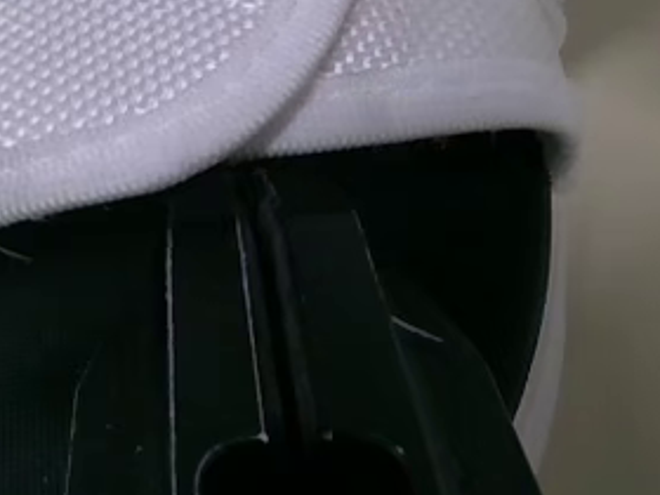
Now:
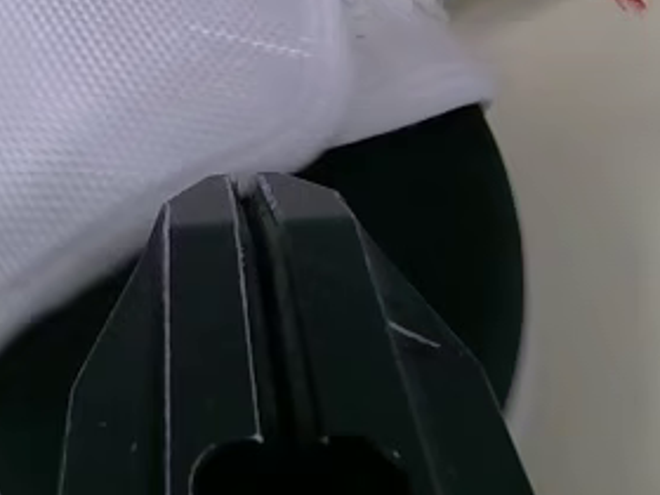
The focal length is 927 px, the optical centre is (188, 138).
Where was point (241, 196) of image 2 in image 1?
on the gripper
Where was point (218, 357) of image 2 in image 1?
on the gripper
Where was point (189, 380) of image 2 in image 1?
on the gripper
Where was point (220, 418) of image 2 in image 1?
on the gripper
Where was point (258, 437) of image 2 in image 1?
on the gripper
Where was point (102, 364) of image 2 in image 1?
on the gripper
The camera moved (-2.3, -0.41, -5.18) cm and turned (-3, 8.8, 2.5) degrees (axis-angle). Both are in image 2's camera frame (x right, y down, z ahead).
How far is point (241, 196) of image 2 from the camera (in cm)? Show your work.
In image 1: it moves with the camera, so can't triangulate
Depth by eye ≈ 9.7 cm
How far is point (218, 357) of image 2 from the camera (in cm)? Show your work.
In image 1: it moves with the camera, so can't triangulate
Depth by eye ≈ 6.7 cm
